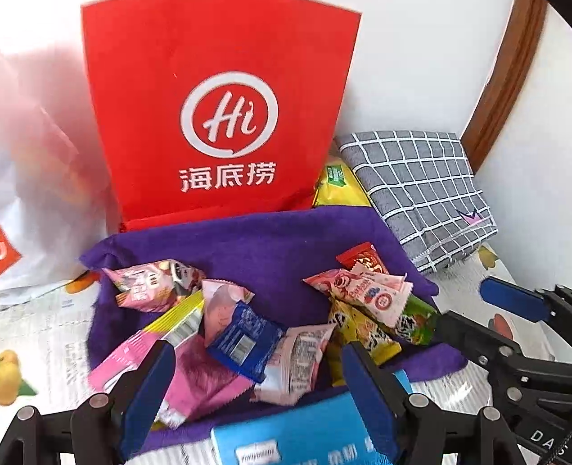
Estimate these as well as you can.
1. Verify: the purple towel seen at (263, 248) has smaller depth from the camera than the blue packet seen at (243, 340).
No
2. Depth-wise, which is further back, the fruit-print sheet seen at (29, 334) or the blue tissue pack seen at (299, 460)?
I think the fruit-print sheet.
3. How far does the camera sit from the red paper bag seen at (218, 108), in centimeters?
It's 21.2 centimeters away.
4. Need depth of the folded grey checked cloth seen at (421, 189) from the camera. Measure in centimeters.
Maybe 41.1 centimeters.
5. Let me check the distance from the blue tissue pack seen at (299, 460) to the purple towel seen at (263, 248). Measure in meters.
About 0.228 meters.
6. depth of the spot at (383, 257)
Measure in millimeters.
Roughly 324 millimeters from the viewpoint.
